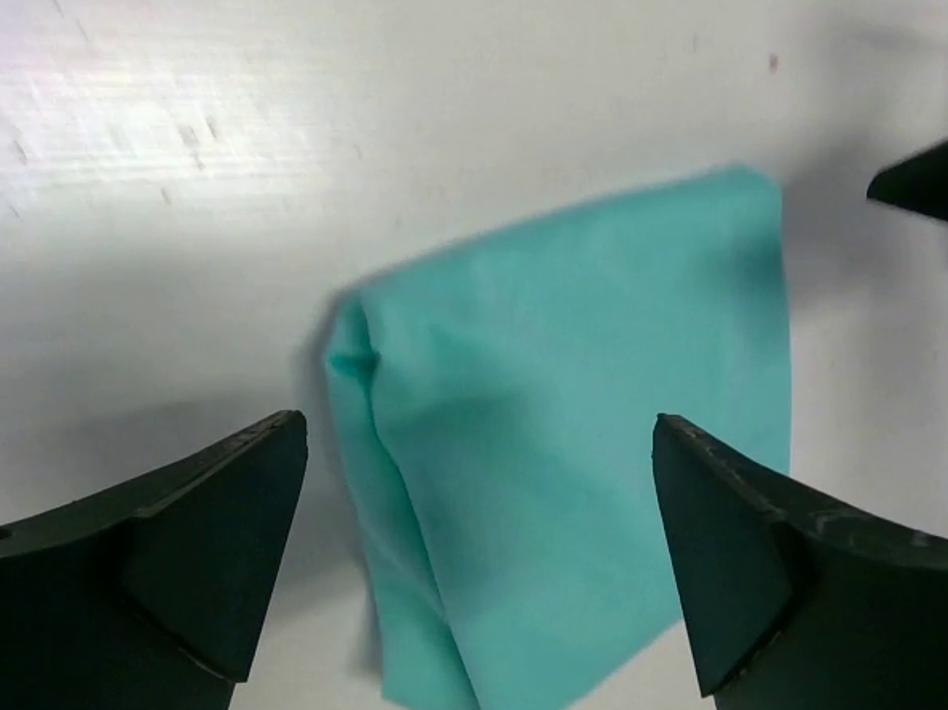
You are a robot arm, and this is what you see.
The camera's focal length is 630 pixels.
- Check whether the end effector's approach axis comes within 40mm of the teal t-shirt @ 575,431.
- no
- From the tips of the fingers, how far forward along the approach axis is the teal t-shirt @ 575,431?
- approx. 50mm
